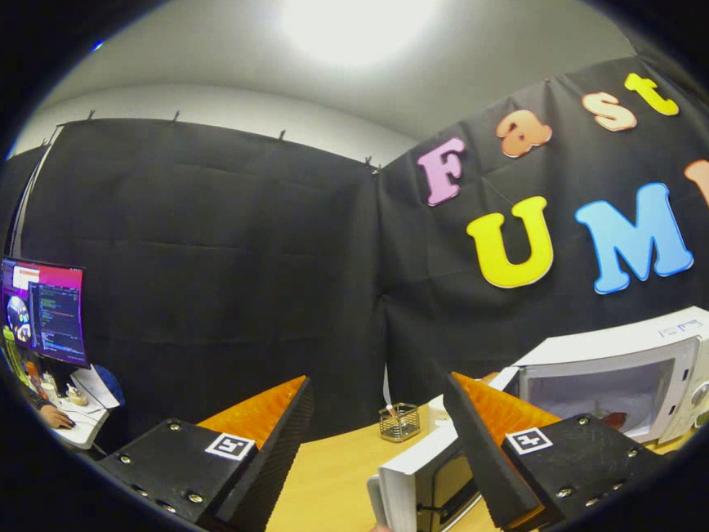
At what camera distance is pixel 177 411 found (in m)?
0.629

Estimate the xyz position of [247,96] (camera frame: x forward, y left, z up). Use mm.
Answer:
(1663, 938, 1619)

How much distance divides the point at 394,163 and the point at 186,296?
3.930ft

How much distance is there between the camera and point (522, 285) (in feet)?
2.299

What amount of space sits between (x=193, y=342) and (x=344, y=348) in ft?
1.847

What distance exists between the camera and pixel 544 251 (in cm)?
65.3

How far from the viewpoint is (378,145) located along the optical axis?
222.9 cm

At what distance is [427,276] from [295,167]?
844 mm

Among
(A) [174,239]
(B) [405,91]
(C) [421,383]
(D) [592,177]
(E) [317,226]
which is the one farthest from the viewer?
(B) [405,91]

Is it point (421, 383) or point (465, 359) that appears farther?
point (421, 383)

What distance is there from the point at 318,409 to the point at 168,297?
70.5 centimetres

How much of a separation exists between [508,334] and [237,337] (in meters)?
0.892

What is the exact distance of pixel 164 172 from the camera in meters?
0.810

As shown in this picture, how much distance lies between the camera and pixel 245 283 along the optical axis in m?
0.904

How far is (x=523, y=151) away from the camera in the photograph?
735 mm

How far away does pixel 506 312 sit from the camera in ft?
2.400

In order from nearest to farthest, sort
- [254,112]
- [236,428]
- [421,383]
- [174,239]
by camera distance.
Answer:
[236,428] → [174,239] → [421,383] → [254,112]

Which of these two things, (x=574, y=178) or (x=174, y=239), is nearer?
(x=574, y=178)

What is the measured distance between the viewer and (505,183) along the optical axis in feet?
2.605

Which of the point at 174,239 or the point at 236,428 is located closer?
the point at 236,428

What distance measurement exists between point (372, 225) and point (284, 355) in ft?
2.497

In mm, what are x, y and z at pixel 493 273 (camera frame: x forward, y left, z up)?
(790, -452, -25)

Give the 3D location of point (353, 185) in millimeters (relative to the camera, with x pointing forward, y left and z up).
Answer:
(1342, 13, 484)
